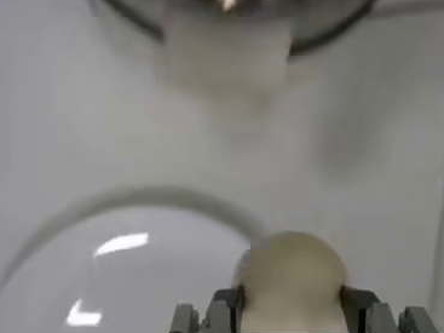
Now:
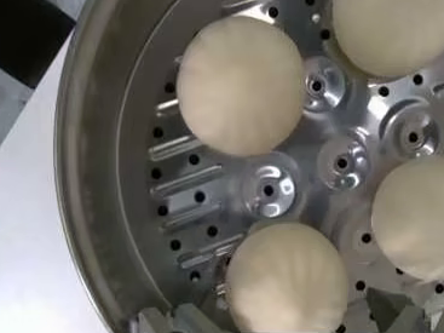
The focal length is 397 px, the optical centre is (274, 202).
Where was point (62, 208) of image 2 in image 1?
out of view
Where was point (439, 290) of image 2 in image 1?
out of view
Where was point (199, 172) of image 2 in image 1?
out of view
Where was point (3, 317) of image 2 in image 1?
out of view
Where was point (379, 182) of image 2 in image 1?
out of view
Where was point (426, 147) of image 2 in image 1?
out of view
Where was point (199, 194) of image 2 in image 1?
out of view
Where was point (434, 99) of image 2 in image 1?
out of view
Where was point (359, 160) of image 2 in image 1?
out of view
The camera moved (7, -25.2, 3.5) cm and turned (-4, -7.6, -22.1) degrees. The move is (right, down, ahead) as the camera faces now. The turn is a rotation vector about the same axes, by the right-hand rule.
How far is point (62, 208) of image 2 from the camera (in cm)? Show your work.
In image 1: out of view, so can't triangulate
Depth ≈ 17.4 cm
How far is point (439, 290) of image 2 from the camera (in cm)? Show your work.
In image 1: out of view, so can't triangulate
Depth ≈ 26.7 cm
